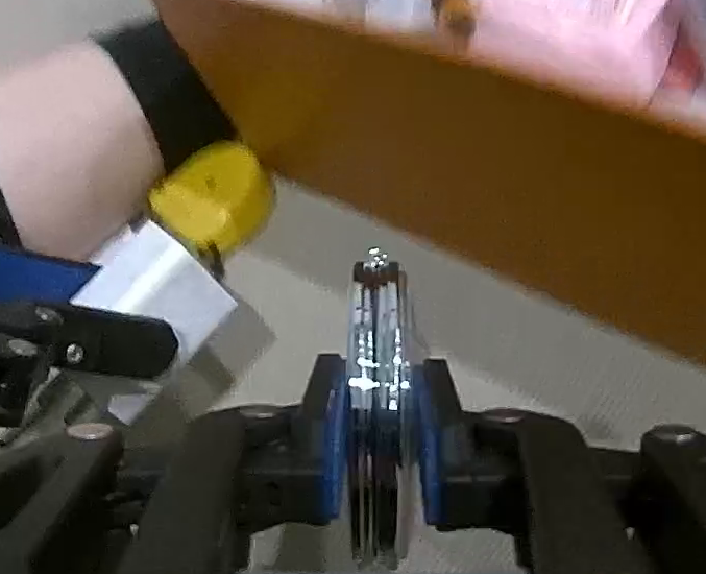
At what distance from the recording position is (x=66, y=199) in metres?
0.336

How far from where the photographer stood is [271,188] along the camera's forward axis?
1.160 feet

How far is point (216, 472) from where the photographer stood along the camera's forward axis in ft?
0.272

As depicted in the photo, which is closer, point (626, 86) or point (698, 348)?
point (698, 348)

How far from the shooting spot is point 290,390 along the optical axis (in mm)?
297

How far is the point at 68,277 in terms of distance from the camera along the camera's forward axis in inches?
9.09

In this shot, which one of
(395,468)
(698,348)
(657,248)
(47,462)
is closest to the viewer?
(47,462)

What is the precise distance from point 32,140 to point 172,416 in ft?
0.447

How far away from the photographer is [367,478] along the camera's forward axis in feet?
0.389

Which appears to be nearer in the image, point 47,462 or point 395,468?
point 47,462

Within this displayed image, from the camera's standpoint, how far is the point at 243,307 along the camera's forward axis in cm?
32.8

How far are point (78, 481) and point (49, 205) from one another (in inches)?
10.96

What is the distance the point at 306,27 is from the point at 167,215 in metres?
0.155

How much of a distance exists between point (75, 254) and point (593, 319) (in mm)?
230

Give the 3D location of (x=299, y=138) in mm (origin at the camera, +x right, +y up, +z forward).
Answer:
(-21, 57, 299)

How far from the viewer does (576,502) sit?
74mm

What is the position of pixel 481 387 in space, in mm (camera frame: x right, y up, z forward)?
(44, -35, 269)

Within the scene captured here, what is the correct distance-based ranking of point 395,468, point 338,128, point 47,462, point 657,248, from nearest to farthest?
1. point 47,462
2. point 395,468
3. point 657,248
4. point 338,128

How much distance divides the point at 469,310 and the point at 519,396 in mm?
41

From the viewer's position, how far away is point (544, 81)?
0.552 feet

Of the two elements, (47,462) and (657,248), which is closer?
(47,462)

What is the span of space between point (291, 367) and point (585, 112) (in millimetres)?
171

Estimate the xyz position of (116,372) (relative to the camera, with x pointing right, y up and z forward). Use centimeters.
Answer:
(-6.4, -2.4, 20.6)
